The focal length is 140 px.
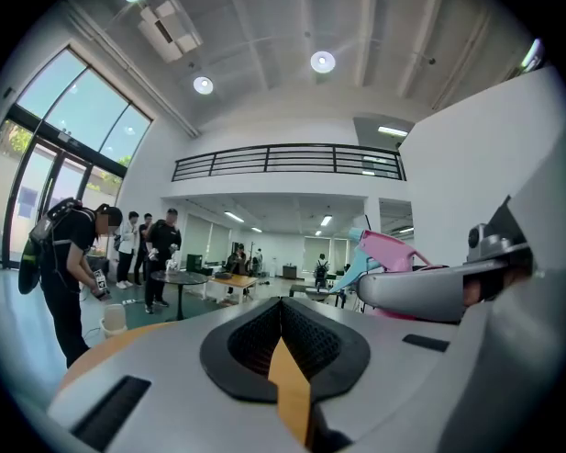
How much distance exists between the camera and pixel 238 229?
6010 millimetres

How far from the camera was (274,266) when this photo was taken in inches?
219.71

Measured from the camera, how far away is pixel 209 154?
288.3cm

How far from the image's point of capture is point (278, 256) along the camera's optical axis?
560.2 cm

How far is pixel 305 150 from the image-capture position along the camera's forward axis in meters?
2.549

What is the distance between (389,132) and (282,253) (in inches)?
223.18

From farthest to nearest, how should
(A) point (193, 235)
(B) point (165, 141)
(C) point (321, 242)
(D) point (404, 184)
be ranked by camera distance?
(C) point (321, 242) > (A) point (193, 235) > (B) point (165, 141) > (D) point (404, 184)

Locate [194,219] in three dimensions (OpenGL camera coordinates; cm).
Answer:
(-295.9, 26.2, -414.4)

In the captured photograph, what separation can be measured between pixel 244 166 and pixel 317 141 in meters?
1.612

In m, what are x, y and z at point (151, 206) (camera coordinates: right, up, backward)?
(-3.189, 0.522, -2.607)

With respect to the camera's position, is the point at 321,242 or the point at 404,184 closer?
the point at 404,184

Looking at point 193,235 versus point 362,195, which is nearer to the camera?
point 362,195

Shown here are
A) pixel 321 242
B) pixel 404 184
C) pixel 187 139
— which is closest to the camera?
pixel 404 184

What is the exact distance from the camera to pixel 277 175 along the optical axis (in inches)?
92.65

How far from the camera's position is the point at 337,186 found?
2145 mm

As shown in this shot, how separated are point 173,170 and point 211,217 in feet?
7.253

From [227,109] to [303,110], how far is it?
7.013 feet

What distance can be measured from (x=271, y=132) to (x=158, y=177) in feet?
9.803

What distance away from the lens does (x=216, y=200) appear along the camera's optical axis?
3.505 metres

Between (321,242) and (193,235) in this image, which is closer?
(193,235)

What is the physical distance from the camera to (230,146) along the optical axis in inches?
116.51

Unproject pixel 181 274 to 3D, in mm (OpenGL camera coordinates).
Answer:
(-1317, -611, -1492)

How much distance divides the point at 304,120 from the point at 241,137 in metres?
1.514
